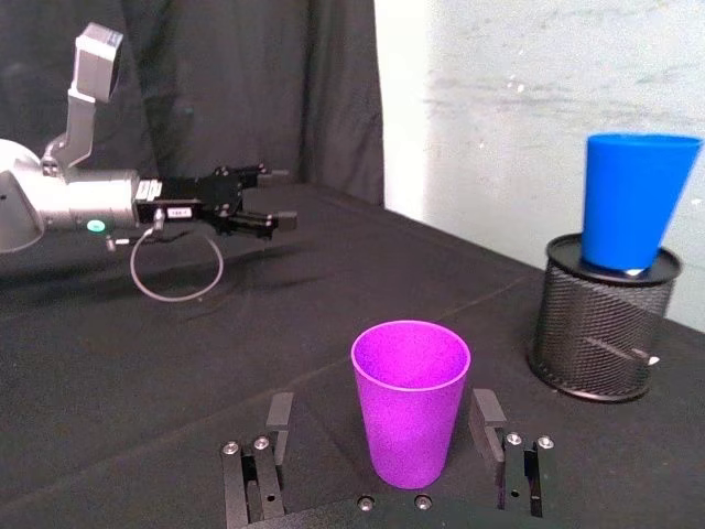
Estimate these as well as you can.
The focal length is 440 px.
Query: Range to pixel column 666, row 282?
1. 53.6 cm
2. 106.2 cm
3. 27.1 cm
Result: 3
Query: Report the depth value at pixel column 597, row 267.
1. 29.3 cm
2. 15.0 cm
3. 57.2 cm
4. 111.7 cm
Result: 1
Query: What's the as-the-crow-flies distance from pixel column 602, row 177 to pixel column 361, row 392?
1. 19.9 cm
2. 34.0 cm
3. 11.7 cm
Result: 1
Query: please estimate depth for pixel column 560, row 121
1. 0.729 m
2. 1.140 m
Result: 1
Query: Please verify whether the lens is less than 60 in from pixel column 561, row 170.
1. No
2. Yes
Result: 2
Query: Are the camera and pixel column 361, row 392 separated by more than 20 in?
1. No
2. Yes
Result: 1
